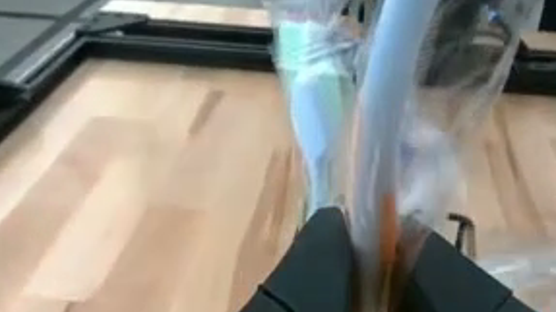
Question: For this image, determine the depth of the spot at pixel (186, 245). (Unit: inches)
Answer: About 16.5 inches.

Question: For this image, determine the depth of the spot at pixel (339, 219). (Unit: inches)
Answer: About 4.1 inches.

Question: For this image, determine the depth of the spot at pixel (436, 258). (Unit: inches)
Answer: About 3.4 inches.

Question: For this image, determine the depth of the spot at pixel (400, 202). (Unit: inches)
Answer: About 3.7 inches.

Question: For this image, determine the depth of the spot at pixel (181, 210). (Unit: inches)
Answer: About 17.7 inches.

